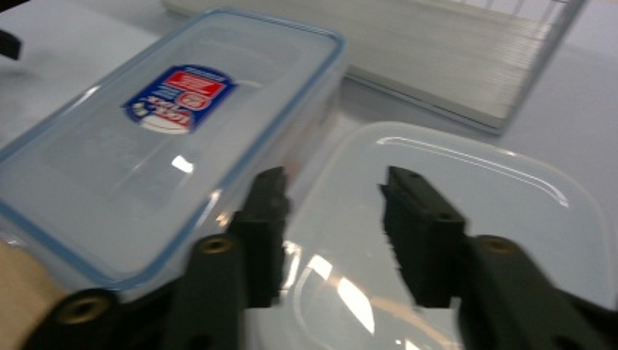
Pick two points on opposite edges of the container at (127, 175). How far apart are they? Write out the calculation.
True size ≈ 19.8 cm
Edge pixels: (32, 253), (339, 36)
Size in pixels = √((339 − 32)² + (253 − 36)²) = 376 px
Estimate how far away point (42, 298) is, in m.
0.202
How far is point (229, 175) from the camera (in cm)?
14.8
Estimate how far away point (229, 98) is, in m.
0.176
